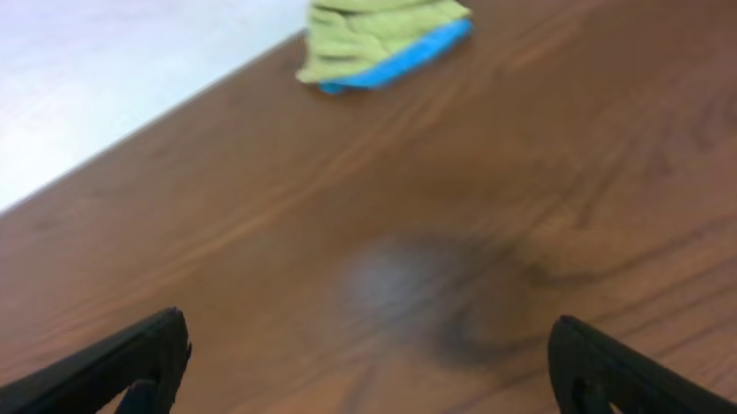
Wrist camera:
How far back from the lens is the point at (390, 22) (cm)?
Somewhere near 45.4 centimetres.
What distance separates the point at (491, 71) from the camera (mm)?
I'd estimate 399 millimetres.
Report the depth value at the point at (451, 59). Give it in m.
I'd say 0.434 metres.
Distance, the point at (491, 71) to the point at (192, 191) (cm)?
It comes to 37.2 centimetres.
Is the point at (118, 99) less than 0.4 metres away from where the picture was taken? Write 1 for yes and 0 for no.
0
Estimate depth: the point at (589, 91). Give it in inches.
The camera is 13.3 inches from the point at (589, 91).
